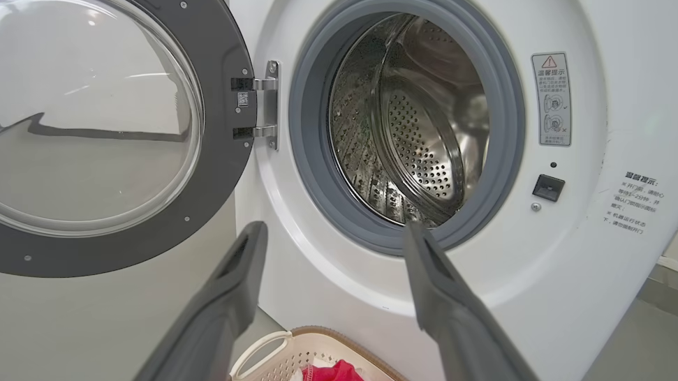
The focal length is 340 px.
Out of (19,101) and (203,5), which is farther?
(203,5)

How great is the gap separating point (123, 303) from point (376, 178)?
62.1cm

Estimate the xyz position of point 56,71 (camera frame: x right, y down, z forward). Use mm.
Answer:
(-308, -129, 345)

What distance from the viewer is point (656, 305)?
89.1 cm

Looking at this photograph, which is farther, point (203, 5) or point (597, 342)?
point (203, 5)

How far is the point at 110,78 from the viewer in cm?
37.8

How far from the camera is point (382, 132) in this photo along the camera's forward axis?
0.787 meters

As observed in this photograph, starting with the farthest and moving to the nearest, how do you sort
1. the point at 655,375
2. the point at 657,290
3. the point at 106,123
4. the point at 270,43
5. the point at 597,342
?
the point at 657,290, the point at 655,375, the point at 270,43, the point at 106,123, the point at 597,342

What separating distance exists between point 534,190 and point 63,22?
0.511 meters

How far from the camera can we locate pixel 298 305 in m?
0.633

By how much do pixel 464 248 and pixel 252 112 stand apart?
0.355 metres

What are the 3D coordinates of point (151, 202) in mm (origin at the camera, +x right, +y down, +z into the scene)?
(-265, 18, 473)

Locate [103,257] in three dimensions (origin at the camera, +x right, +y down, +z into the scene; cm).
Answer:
(-32.9, 9.5, 46.3)

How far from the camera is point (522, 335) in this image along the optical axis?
36.9 cm

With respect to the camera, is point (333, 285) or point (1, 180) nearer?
point (1, 180)

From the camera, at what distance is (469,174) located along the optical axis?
72.6cm

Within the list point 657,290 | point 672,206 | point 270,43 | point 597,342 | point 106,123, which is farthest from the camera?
point 657,290

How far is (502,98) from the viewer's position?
0.331 m

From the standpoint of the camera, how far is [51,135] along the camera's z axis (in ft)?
1.204

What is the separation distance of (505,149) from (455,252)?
0.138 meters

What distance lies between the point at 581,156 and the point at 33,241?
0.605 m

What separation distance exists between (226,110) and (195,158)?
8.2cm

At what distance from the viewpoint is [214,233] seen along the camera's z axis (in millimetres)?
996
